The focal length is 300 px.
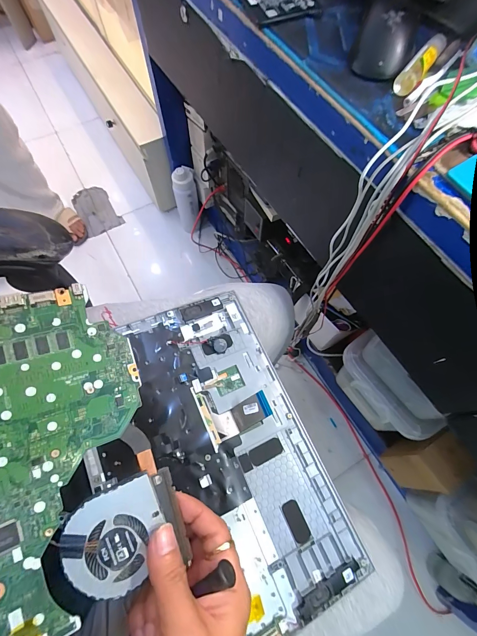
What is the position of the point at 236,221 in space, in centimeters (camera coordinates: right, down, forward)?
(-0.6, -32.6, 100.9)

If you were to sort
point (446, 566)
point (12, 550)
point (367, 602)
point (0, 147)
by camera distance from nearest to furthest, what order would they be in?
point (12, 550)
point (367, 602)
point (446, 566)
point (0, 147)

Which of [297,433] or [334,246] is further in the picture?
[334,246]

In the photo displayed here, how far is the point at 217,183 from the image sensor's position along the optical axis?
3.256 ft

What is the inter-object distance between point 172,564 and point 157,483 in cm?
5.1

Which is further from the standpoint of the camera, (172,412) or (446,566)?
(446,566)

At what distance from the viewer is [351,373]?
714 millimetres

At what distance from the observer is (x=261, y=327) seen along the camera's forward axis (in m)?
0.423

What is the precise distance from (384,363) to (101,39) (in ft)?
5.088

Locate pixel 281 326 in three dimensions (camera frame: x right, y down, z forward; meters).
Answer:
(0.062, 0.012, 0.434)

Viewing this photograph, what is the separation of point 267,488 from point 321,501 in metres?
0.062

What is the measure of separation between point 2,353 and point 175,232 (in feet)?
3.520

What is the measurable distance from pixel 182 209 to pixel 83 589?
3.588 ft

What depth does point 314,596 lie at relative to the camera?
29.7cm

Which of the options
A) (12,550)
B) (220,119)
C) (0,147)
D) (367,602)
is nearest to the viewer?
(12,550)

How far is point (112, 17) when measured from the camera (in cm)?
135.1

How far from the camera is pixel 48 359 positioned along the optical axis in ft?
0.728

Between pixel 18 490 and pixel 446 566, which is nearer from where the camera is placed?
pixel 18 490

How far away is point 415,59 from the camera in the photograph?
31.8 centimetres

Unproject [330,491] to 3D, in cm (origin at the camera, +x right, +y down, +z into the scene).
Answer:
(10.5, 19.8, 34.3)

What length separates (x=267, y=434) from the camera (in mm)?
357

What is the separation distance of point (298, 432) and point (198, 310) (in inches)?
7.88

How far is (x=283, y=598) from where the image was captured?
0.297 metres
